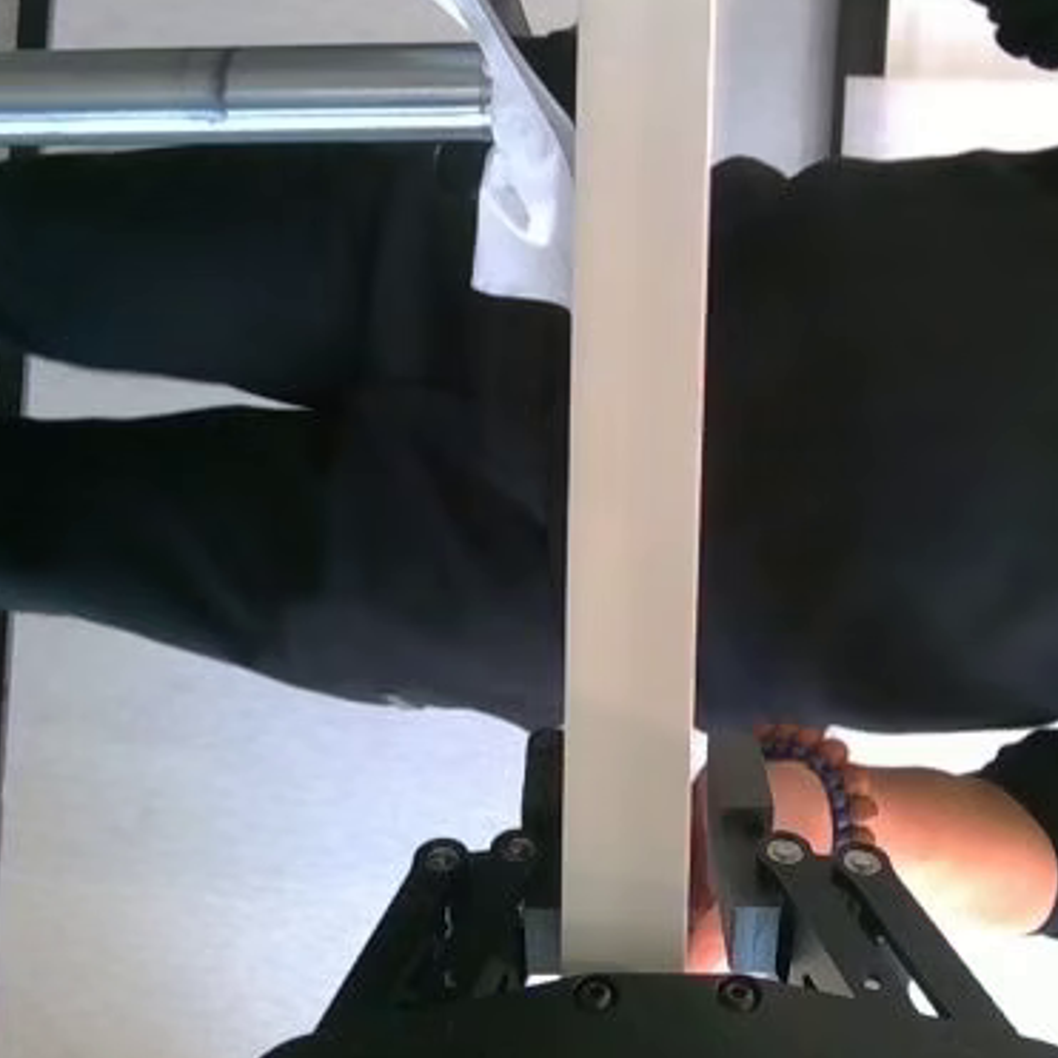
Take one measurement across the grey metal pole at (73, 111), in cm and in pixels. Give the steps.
Real span ≈ 2.7 cm
Endpoints: (72, 53), (74, 145)
Apparent span = √((74 - 72)² + (145 - 53)²) = 92 px
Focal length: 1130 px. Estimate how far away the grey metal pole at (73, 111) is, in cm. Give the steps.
Depth = focal length · real span / apparent span = 1130 · 2.7 / 92 = 33.2 cm
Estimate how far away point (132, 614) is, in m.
0.738
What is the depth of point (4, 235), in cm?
72.7
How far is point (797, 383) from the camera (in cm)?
61.6
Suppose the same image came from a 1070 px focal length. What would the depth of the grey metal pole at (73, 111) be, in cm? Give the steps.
Depth = focal length · real span / apparent span = 1070 · 2.7 / 92 = 31.4 cm
